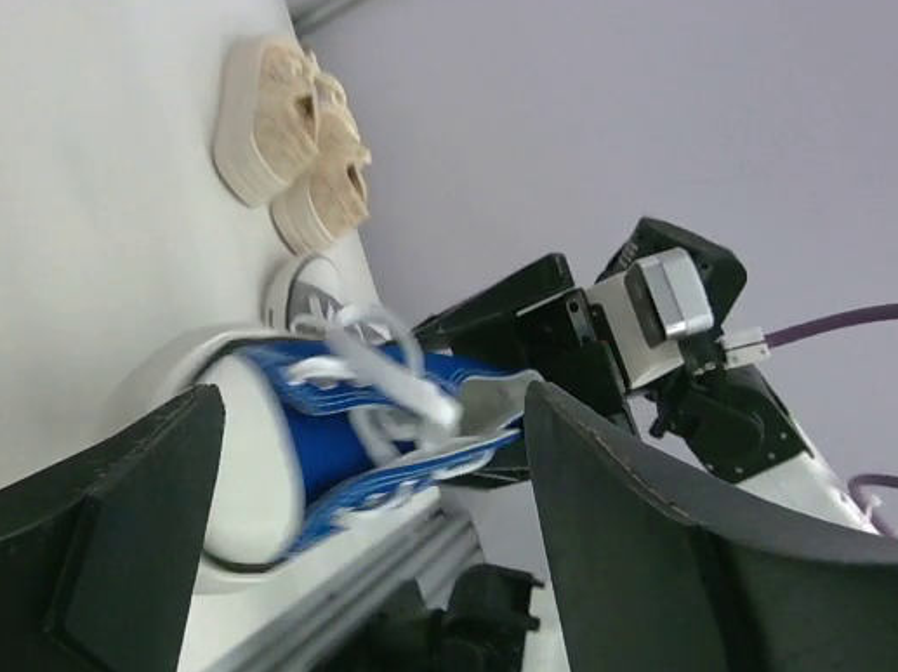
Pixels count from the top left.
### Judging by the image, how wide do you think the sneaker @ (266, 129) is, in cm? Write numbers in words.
ten centimetres

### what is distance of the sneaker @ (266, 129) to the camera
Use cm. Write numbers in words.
sixty-four centimetres

